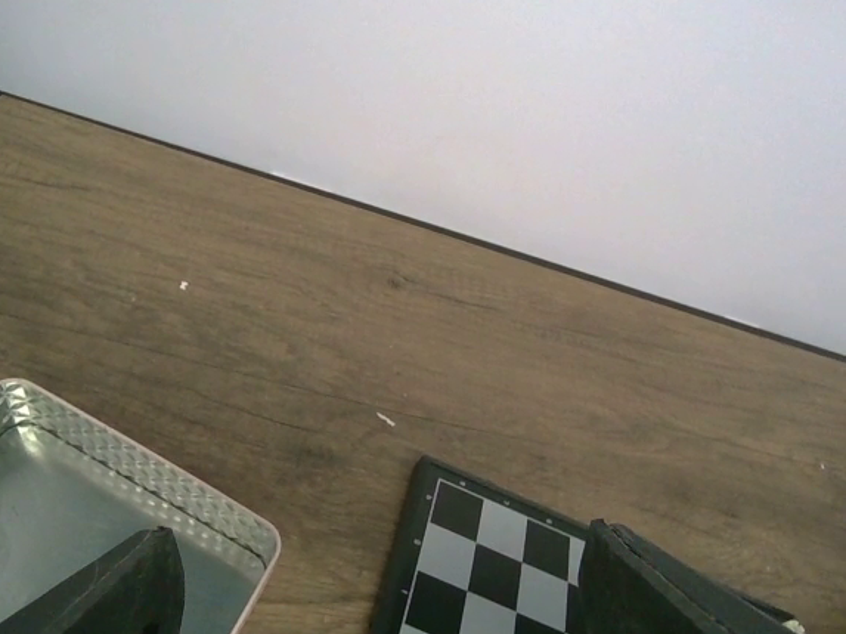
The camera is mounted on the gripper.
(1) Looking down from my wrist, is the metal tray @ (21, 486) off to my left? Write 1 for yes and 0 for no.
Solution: 1
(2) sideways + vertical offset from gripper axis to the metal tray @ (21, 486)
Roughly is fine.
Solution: 19 cm to the left / 13 cm down.
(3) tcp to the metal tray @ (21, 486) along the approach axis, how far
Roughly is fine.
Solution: 18 cm.
